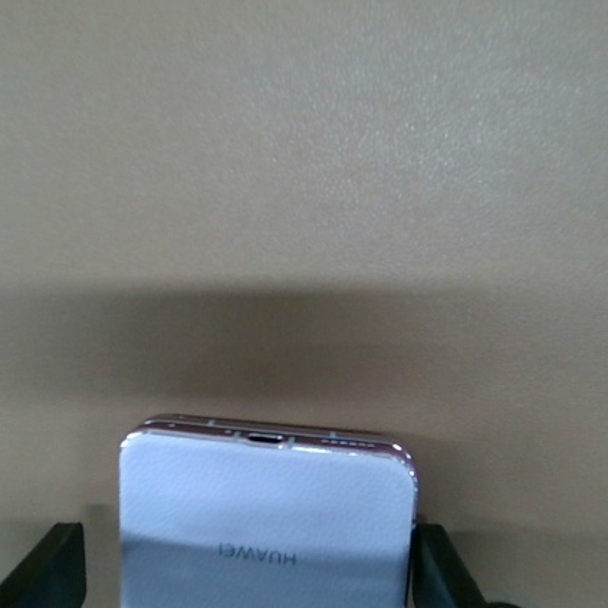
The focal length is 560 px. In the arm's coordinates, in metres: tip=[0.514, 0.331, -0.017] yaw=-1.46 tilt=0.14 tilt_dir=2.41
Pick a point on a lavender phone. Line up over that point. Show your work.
Lavender phone: pixel (268, 552)
Spot straight below the gripper: (249, 537)
Error right in the image ≈ 0.008 m
Error up in the image ≈ 0.011 m, after correcting for the viewing angle (in raw pixels, the point is below the landing spot)
Image right, in the arm's axes = (cos(yaw), sin(yaw)) = (cos(-1.46), sin(-1.46)) = (0.111, -0.994)
Image up, in the arm's axes = (-sin(yaw), cos(yaw)) = (0.994, 0.111)
Move = error right × image right + error up × image up = 0.008 × (0.111, -0.994) + 0.011 × (0.994, 0.111) = (0.012, -0.007) m
Goal = tip + move = (0.514, 0.331) + (0.012, -0.007) = (0.526, 0.324) m
Length of the move = √(0.012² + (-0.007)²) = 0.014 m
Lined up before moving (within 0.02 m)? 0.014 < 0.02, so yes
